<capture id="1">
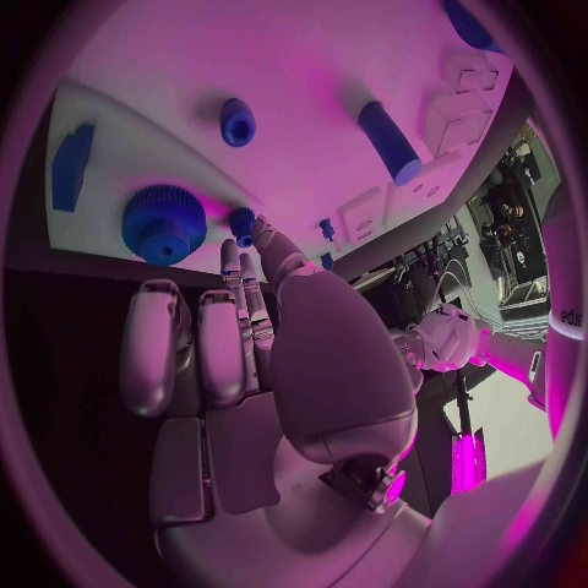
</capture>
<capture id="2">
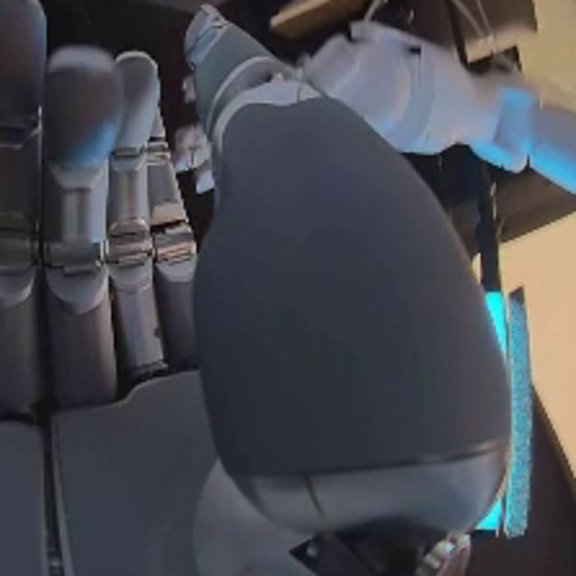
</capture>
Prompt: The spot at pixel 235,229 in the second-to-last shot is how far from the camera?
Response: 12.4 cm

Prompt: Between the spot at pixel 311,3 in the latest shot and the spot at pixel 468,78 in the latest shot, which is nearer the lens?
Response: the spot at pixel 468,78 in the latest shot

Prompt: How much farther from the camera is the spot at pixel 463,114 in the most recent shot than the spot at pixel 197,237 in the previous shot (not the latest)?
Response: 31.2 cm

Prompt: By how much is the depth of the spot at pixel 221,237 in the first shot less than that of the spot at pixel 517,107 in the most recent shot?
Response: 30.3 cm

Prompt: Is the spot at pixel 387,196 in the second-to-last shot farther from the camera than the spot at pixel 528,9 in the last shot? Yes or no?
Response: no

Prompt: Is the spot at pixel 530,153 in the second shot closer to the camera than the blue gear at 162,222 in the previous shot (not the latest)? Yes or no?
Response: no

